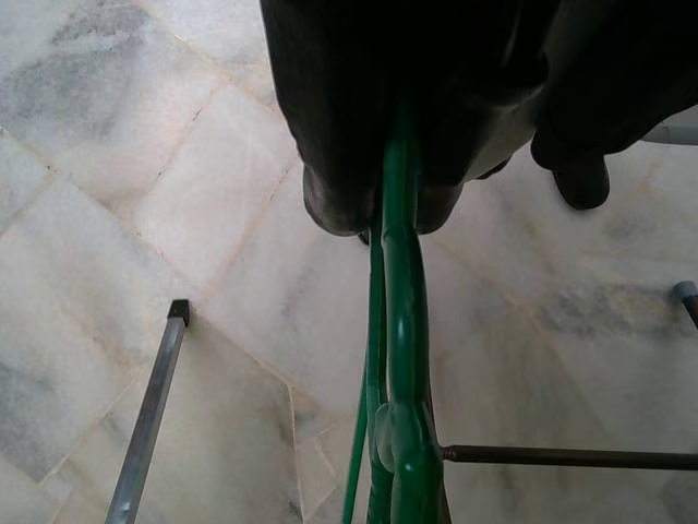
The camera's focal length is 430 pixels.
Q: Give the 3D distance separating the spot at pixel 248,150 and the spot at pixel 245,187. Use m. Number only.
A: 0.051
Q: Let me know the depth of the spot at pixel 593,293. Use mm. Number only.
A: 610
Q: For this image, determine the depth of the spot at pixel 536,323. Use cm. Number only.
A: 60.9
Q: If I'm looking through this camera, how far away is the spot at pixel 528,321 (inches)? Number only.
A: 24.0
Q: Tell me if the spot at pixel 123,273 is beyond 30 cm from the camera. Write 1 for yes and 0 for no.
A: 1
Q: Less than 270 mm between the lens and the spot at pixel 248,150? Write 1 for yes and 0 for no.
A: 0
